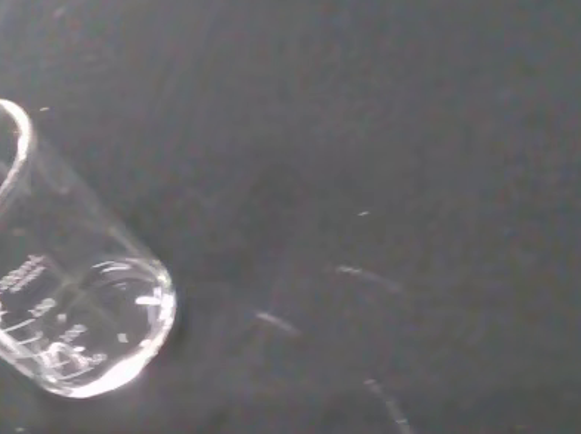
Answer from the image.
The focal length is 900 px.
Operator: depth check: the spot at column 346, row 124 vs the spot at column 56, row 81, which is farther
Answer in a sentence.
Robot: Between the spot at column 346, row 124 and the spot at column 56, row 81, the one lying at greater depth is the spot at column 56, row 81.
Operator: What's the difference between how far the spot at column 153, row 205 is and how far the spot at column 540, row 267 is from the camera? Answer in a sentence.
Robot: The front-to-back separation from the spot at column 540, row 267 back to the spot at column 153, row 205 is 3.8 inches.
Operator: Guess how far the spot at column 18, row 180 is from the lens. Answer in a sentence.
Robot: Relative to the camera, the spot at column 18, row 180 sits at a depth of 11.2 inches.
